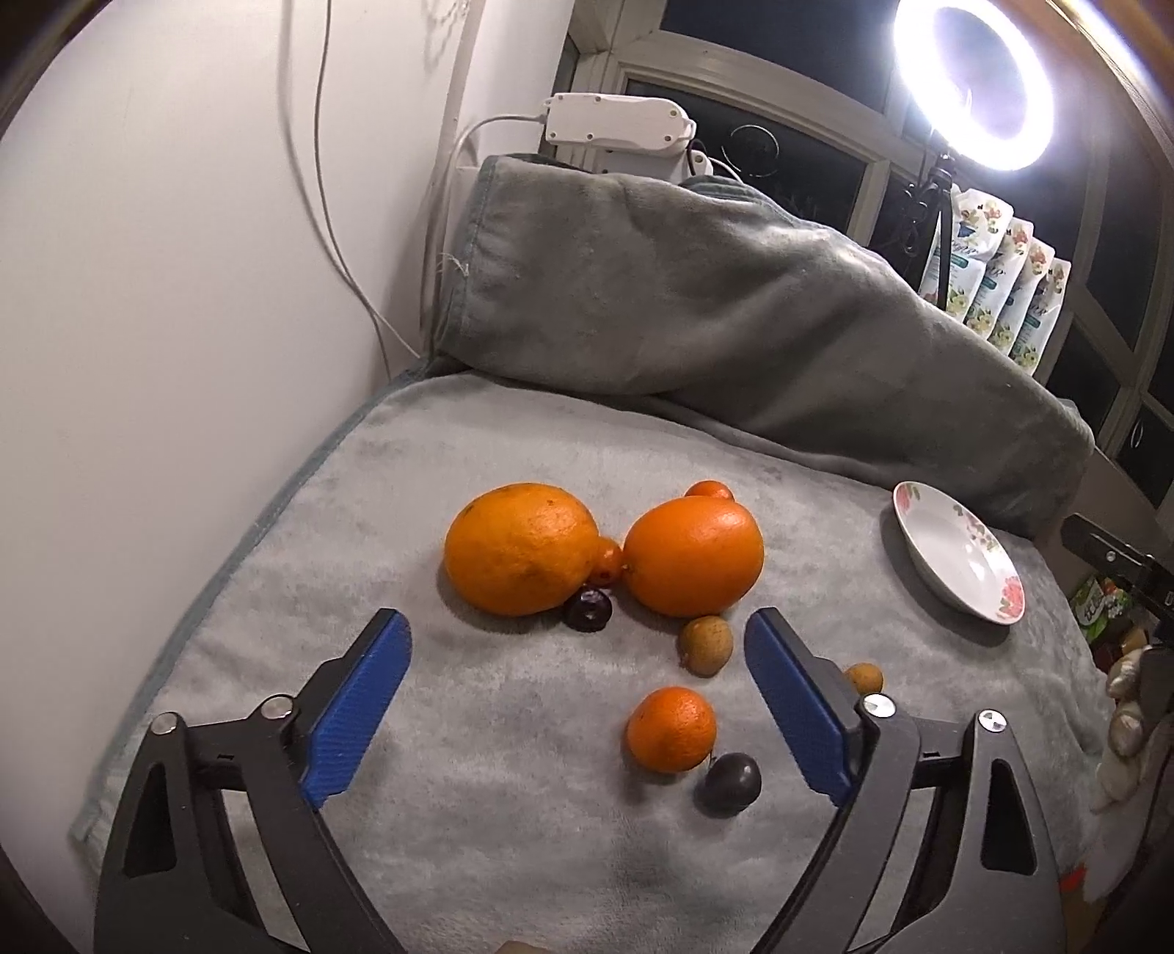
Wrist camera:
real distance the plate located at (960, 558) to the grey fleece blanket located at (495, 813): 44.7 cm
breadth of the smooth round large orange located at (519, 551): 6.9 cm
